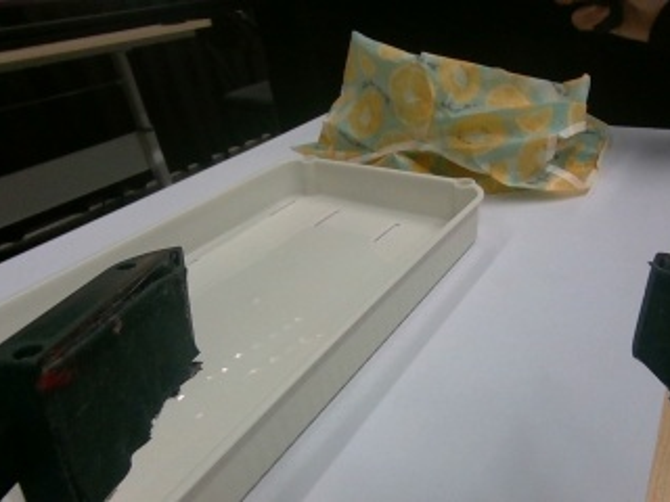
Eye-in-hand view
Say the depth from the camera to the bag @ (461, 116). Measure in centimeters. 37
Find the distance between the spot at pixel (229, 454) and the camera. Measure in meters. 0.18
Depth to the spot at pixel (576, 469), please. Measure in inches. 7
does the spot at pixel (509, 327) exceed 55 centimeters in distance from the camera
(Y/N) N
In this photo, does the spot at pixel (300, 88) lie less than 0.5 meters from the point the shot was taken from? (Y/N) N
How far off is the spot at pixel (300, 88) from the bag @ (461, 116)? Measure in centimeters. 85
